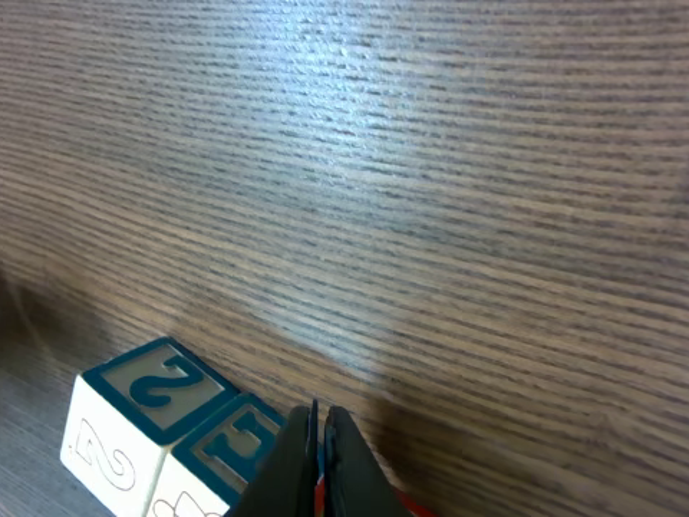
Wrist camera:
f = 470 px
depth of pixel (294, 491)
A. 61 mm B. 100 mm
A. 61 mm

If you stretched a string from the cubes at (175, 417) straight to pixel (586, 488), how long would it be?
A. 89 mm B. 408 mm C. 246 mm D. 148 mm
A. 89 mm

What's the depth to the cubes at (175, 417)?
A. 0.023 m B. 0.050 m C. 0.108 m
C. 0.108 m

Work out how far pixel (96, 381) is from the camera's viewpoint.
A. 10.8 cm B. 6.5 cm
A. 10.8 cm

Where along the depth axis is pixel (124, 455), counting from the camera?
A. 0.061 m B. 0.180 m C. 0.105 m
C. 0.105 m

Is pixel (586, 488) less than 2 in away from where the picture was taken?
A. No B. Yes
A. No

